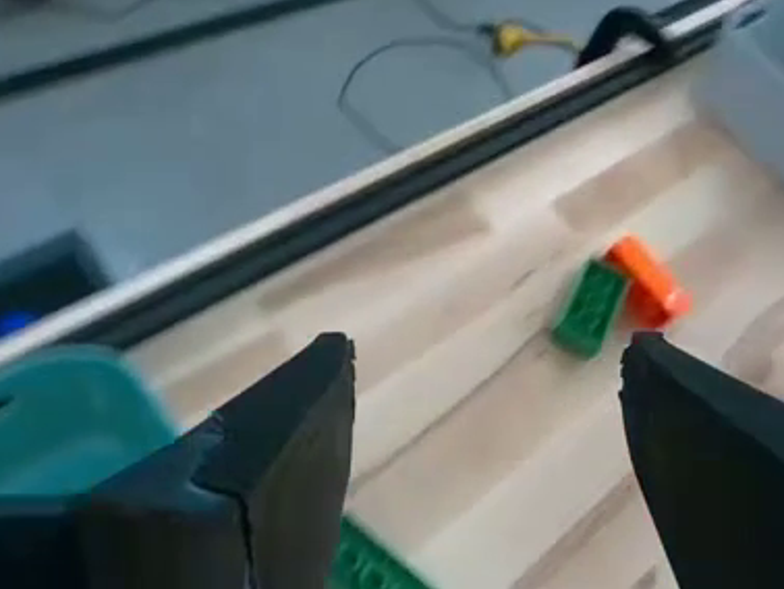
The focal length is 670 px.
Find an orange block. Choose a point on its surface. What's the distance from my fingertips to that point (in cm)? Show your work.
Where the fingertips would meet: at (491, 360), depth ≈ 11.0 cm
Orange block: at (656, 299), depth ≈ 44.9 cm
Ahead = object depth − fingertip depth = 44.9 − 11.0 = 33.9 cm
Right of the fingertips ≈ 14.2 cm
Down from the fingertips ≈ 1.9 cm
Total distance = √(ahead² + right² + down²) = √(33.9² + 14.2² + 1.9²) = 36.8 cm
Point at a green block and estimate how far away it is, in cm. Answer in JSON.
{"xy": [585, 318], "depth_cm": 43.9}
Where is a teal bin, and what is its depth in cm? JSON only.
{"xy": [57, 422], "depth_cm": 32.6}
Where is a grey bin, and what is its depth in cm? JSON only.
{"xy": [770, 77], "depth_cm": 54.4}
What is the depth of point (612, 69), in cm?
59.8
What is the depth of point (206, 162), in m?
1.492
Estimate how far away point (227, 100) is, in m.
1.603
